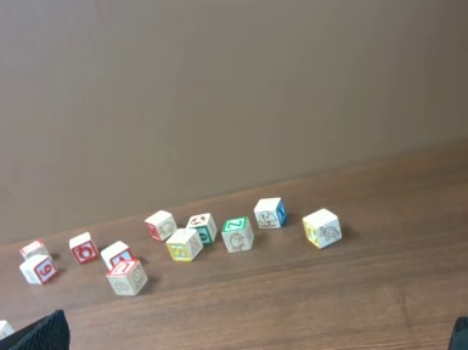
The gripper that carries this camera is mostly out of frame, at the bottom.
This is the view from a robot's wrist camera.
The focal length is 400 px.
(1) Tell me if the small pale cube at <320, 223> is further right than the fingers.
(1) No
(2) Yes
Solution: (2) Yes
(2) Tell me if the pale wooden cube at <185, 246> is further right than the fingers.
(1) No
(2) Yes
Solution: (1) No
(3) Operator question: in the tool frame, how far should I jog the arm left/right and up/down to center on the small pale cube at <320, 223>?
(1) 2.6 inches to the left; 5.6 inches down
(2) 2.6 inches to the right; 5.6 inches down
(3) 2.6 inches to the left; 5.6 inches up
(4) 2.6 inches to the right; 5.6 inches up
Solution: (2) 2.6 inches to the right; 5.6 inches down
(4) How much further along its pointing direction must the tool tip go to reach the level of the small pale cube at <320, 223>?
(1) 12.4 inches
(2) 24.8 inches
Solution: (1) 12.4 inches
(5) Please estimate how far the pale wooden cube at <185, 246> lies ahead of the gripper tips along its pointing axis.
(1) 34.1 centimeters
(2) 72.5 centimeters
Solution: (1) 34.1 centimeters
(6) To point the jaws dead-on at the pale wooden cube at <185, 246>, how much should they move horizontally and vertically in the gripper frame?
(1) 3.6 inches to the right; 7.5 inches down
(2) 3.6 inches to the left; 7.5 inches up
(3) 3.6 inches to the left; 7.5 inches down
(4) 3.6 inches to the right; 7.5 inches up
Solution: (3) 3.6 inches to the left; 7.5 inches down
